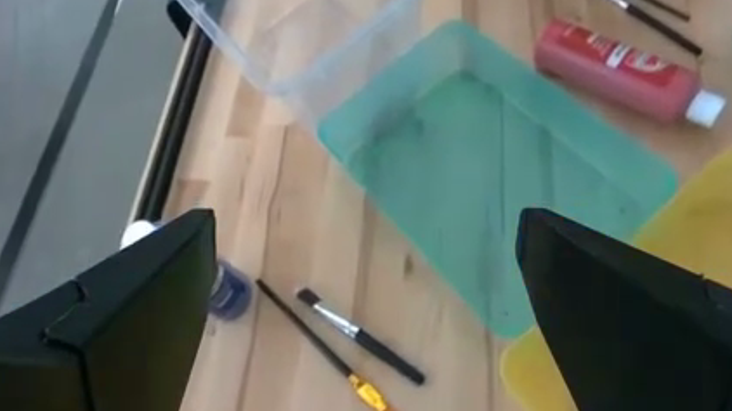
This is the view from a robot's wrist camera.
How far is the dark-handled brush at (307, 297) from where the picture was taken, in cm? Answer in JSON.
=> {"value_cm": 52.0}
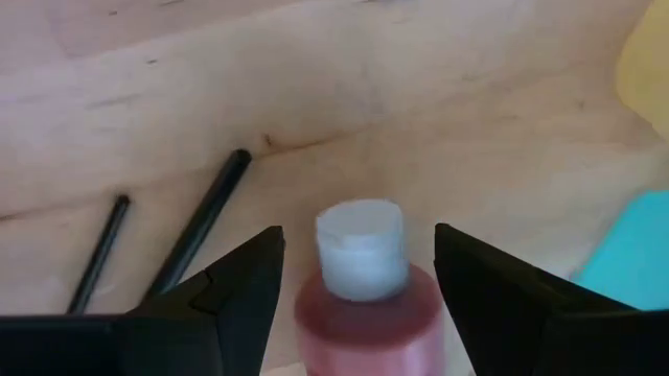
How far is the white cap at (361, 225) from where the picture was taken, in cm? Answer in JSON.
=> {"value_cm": 10.3}
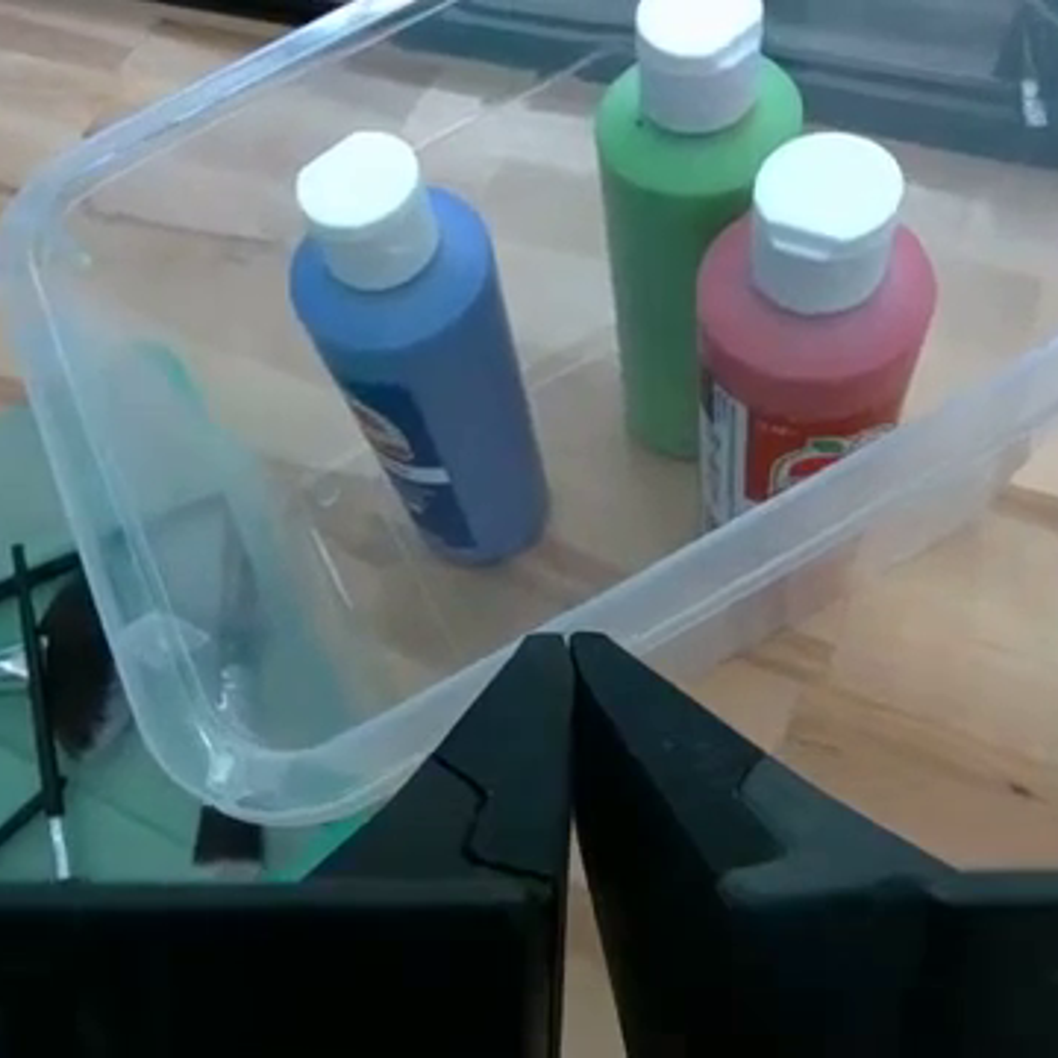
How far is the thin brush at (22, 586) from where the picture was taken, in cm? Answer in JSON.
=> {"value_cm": 36.0}
